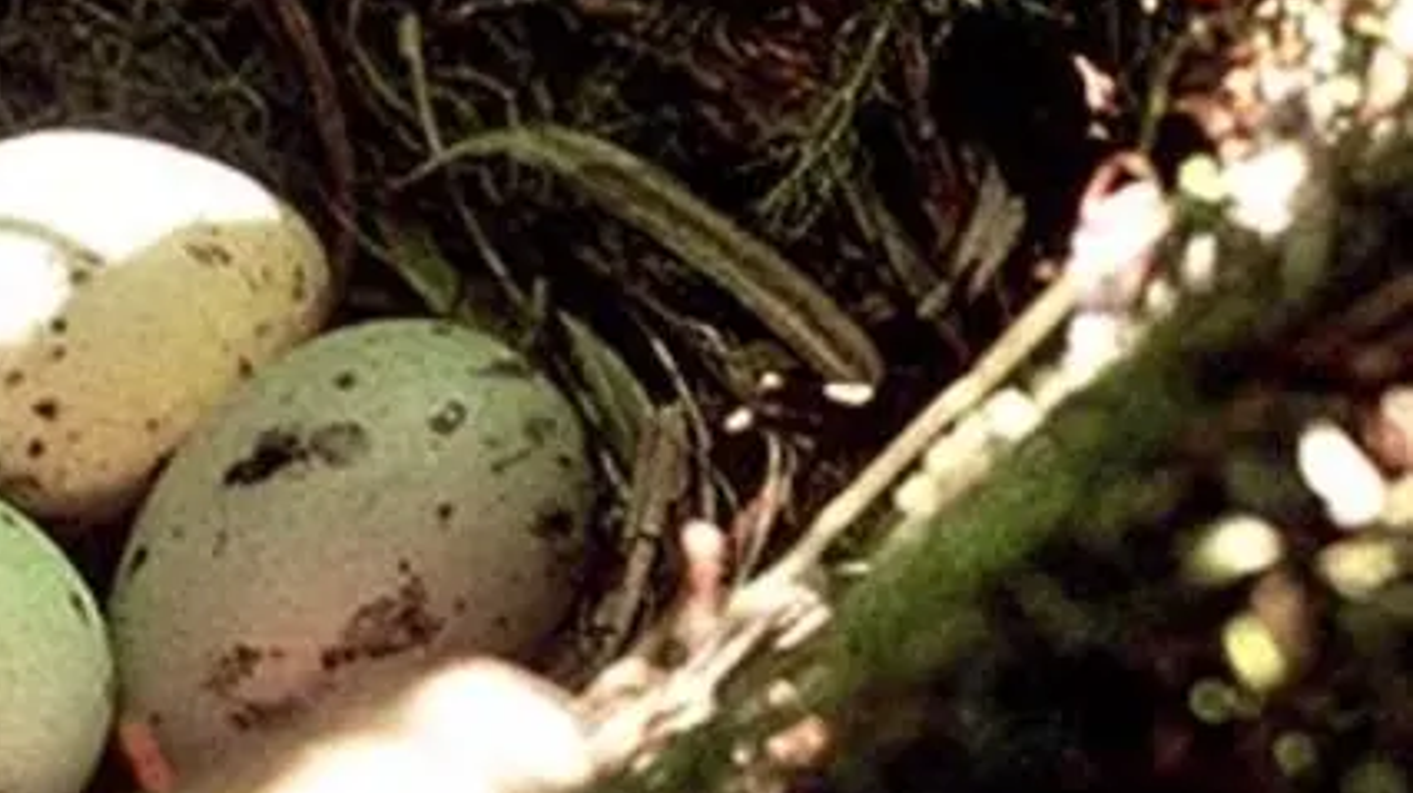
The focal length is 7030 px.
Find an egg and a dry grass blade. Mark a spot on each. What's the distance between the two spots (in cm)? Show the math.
Egg: pixel (58, 310), depth ≈ 67.1 cm
Dry grass blade: pixel (684, 240), depth ≈ 69.2 cm
Gap across the image ≈ 6.2 cm
Depth gap = 69.2 − 67.1 = 2.1 cm
Distance = √(gap across the image² + depth gap²) = √(6.2² + 2.1²) = 6.5 cm
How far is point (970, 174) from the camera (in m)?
0.675
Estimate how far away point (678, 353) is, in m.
0.695
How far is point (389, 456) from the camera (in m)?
0.646
